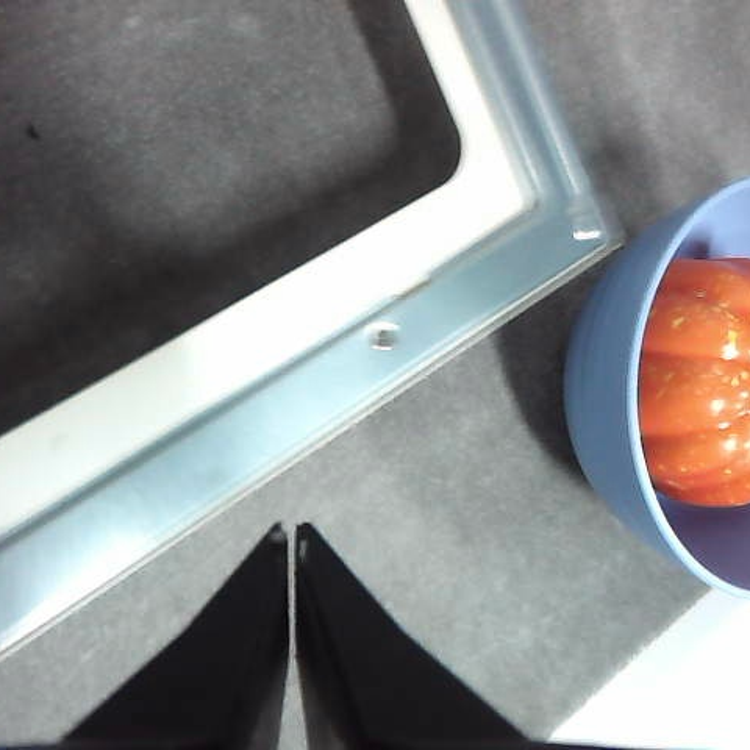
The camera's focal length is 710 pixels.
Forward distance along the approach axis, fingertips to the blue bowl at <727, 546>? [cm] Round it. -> 10 cm
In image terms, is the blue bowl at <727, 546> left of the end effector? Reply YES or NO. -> NO
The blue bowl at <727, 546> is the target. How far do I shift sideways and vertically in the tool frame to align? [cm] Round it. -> 15 cm to the right, 7 cm down
